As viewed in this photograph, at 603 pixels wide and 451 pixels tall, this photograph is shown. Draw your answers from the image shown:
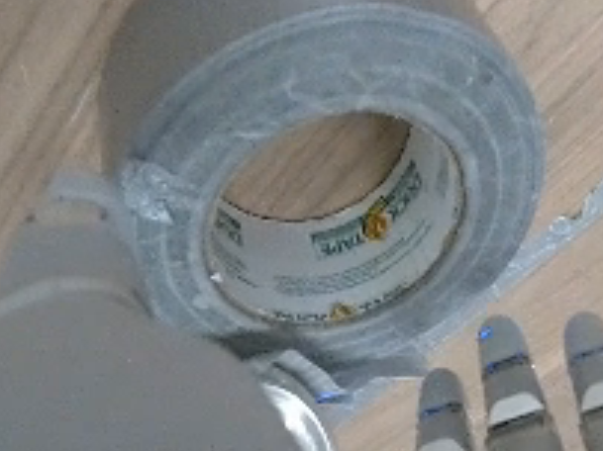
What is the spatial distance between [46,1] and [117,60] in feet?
0.071

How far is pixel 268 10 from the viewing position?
0.157 meters

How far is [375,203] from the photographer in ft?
0.808

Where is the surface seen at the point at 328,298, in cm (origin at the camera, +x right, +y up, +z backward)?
(1.0, -2.5, -23.5)

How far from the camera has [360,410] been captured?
1.144 ft

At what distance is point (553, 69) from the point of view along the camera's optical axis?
231 millimetres

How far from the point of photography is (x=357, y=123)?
0.760 feet

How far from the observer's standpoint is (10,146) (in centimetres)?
21.8

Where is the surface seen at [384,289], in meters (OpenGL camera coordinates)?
(0.030, -0.021, -0.228)

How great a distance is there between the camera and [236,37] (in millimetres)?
155

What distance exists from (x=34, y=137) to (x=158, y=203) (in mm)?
69

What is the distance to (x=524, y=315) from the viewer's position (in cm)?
32.0

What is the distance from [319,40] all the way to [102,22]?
0.241 feet

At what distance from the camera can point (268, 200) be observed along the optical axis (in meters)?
0.246

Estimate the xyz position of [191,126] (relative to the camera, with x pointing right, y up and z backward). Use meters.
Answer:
(-0.024, 0.020, -0.161)
